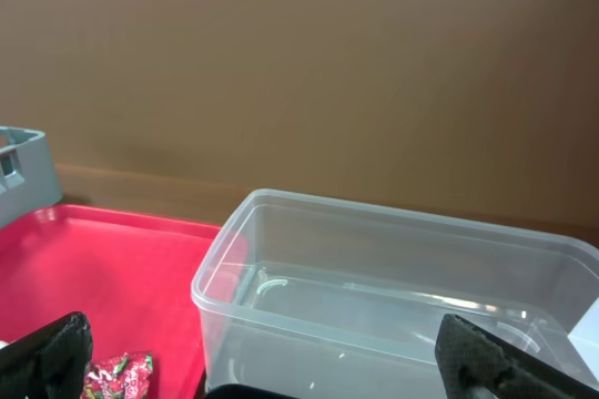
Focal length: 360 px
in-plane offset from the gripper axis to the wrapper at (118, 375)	Left: 0.114 metres, down: 0.169 metres.
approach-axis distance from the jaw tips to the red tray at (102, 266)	0.262 metres.
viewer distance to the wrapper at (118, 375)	0.278 metres.
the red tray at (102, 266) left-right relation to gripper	Left.
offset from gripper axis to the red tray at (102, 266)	Left: 0.184 metres, down: 0.166 metres.
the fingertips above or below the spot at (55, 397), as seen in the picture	Above.
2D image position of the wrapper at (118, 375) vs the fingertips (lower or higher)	Lower.
